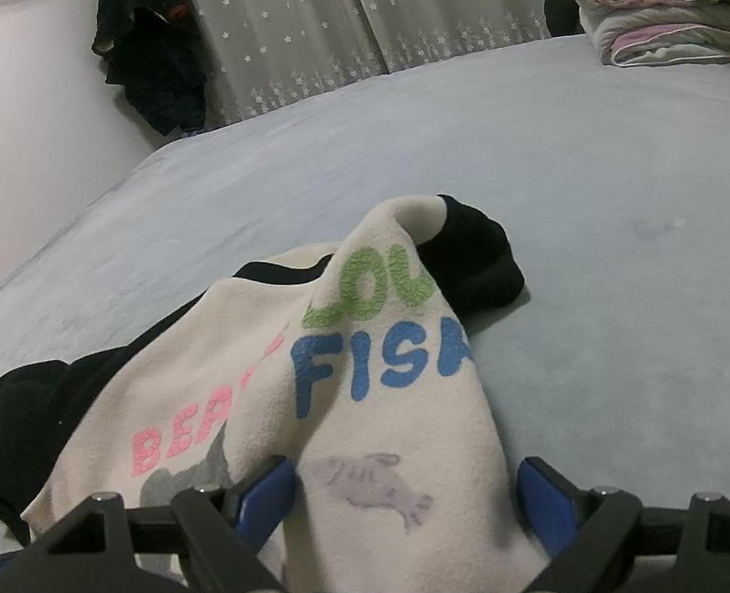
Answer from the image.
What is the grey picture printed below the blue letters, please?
A fish
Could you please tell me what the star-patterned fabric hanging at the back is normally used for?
Covering a window
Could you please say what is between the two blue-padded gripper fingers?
A cream and black garment
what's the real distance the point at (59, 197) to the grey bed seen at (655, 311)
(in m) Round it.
2.21 m
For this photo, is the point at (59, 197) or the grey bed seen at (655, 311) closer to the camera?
the grey bed seen at (655, 311)
